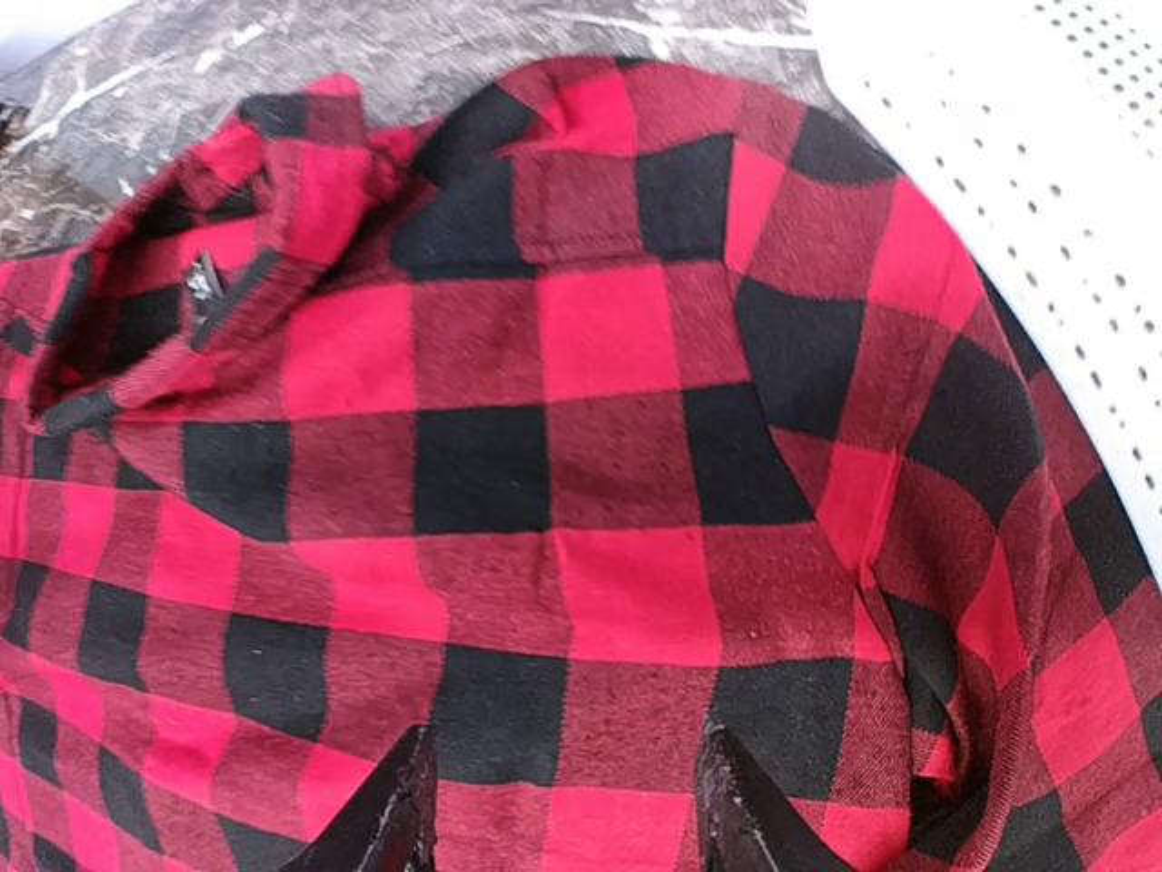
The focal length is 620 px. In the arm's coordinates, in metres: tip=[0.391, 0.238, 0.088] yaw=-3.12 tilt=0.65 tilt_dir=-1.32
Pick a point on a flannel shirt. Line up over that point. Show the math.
Flannel shirt: pixel (600, 418)
Spot straight below the gripper: (612, 675)
Error right in the image ≈ -0.002 m
Error up in the image ≈ 0.071 m
Image right, in the arm's axes = (cos(yaw), sin(yaw)) = (cos(-3.12), sin(-3.12)) = (-1.000, -0.022)
Image up, in the arm's axes = (-sin(yaw), cos(yaw)) = (0.022, -1.000)
Move = error right × image right + error up × image up = -0.002 × (-1.000, -0.022) + 0.071 × (0.022, -1.000) = (0.004, -0.071) m
Goal = tip + move = (0.391, 0.238) + (0.004, -0.071) = (0.395, 0.167) m
Distance to move = √(0.004² + (-0.071)²) = 0.071 m
Already lined up (within 0.02 m)? 0.071 ≥ 0.02, so no
